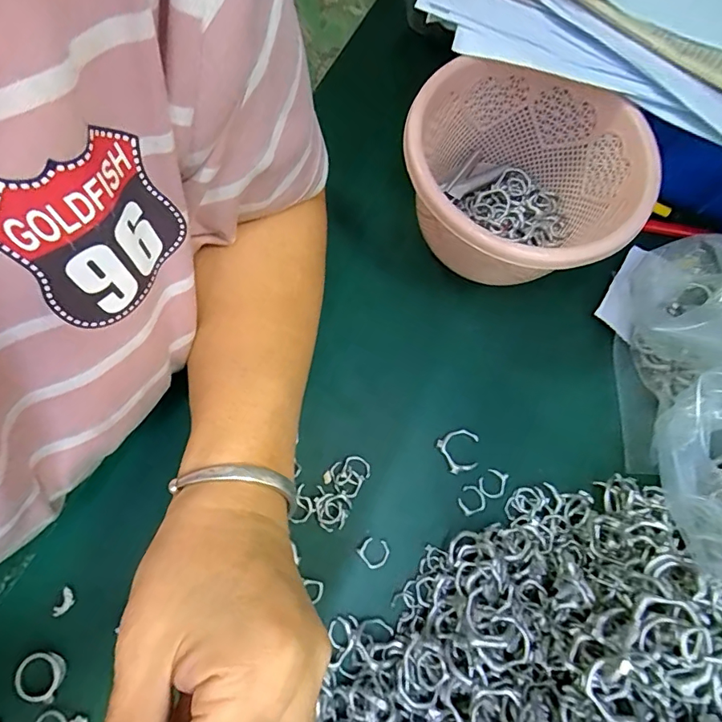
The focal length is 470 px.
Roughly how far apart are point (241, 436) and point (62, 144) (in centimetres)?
11.8

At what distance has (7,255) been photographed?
5.57 inches

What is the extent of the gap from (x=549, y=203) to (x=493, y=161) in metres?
0.054

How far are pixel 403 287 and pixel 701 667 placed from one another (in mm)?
263

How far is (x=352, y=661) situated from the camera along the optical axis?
26.3 cm

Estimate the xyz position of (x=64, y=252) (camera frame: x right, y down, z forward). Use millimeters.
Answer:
(-93, -34, 147)

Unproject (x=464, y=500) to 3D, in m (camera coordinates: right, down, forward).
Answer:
(0.066, 0.088, 0.298)

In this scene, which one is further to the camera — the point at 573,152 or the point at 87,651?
the point at 573,152

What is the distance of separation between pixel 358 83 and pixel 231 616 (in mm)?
552

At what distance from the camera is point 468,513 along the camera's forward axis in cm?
29.6

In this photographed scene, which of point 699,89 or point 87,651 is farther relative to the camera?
point 699,89

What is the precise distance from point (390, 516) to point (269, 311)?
0.487ft

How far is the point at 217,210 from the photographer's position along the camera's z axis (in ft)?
0.669

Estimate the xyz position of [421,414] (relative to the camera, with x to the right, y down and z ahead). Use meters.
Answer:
(0.040, 0.036, 0.313)

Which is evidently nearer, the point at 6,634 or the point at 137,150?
the point at 137,150

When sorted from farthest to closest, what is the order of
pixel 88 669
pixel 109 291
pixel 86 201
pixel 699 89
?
pixel 699 89 → pixel 88 669 → pixel 109 291 → pixel 86 201

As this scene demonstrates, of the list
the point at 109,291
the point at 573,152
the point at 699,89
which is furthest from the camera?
the point at 573,152

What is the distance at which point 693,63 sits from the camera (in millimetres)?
277

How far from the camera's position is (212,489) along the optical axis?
17.8cm

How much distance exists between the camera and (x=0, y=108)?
11.6 cm

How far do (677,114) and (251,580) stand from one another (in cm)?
33.6

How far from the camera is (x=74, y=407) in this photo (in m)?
0.199

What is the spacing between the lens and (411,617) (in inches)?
10.76
